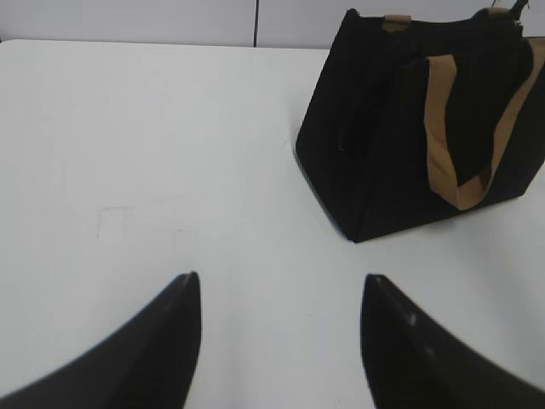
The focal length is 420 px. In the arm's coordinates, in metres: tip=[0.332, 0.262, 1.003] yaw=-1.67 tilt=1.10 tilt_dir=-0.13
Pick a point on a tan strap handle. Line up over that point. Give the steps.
Tan strap handle: at (438, 128)
Going straight down, the gripper lands: below the image
Gap right in the image ≈ 0.137 m
Gap up in the image ≈ 0.217 m
Image right, in the arm's axes = (cos(yaw), sin(yaw)) = (cos(-1.67), sin(-1.67)) = (-0.099, -0.995)
Image up, in the arm's axes = (-sin(yaw), cos(yaw)) = (0.995, -0.099)
Move = gap right · image right + gap up · image up = 0.137 · (-0.099, -0.995) + 0.217 · (0.995, -0.099) = (0.202, -0.158) m
New position = tip + move = (0.332, 0.262) + (0.202, -0.158) = (0.534, 0.104) m
Length of the move = √(0.202² + (-0.158)²) = 0.256 m
Lined up to begin with (within 0.02 m)? 0.256 ≥ 0.02, so no
